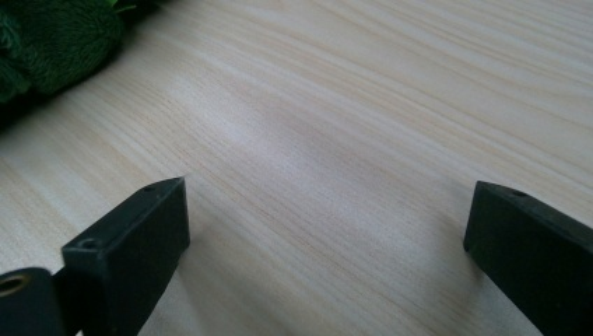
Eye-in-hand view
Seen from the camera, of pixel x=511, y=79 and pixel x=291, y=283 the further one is pixel x=511, y=79.
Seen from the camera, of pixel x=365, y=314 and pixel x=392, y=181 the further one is pixel x=392, y=181.
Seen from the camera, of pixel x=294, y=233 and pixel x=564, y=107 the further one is pixel x=564, y=107.
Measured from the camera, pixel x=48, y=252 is 4 inches away.
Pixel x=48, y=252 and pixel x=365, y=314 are 4 inches apart.
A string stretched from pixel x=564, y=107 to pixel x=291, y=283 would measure 5 inches.
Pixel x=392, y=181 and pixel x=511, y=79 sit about 3 inches from each other.
